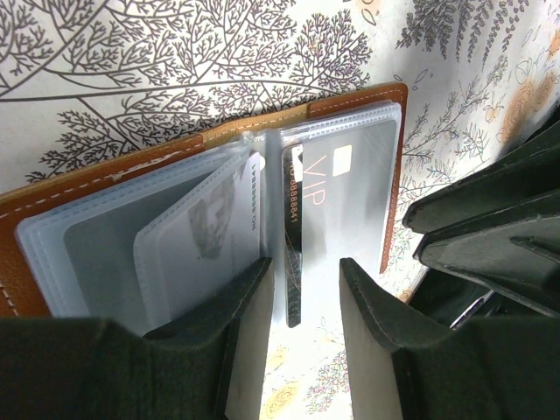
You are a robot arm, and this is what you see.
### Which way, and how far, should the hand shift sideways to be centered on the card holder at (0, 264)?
Left: 0.069 metres

